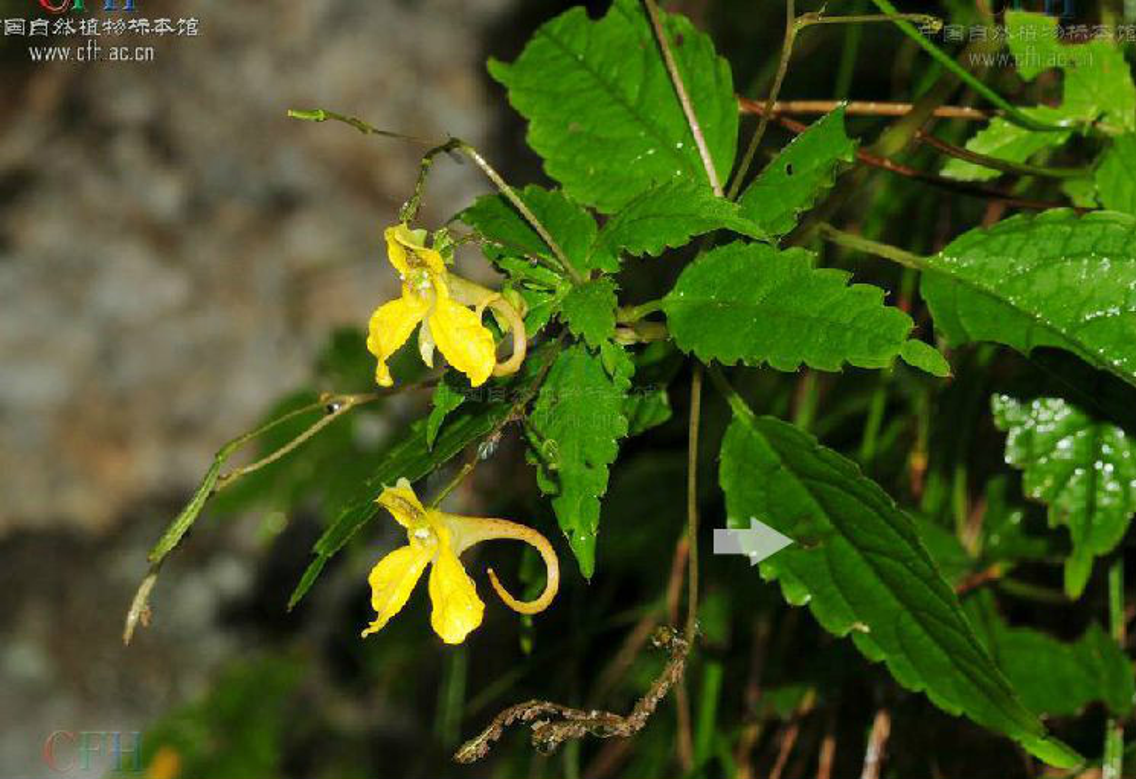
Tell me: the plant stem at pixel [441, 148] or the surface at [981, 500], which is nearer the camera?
The plant stem at pixel [441, 148], it seems.

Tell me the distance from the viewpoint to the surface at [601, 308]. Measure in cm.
Close to 31.3 centimetres.

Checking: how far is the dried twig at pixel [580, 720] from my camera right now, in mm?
The camera is 321 millimetres from the dried twig at pixel [580, 720].

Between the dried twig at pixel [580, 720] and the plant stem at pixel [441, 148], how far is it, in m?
Roughly 0.103 metres in a straight line.

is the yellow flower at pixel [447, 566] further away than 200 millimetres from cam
yes

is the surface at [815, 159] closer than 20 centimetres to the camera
no

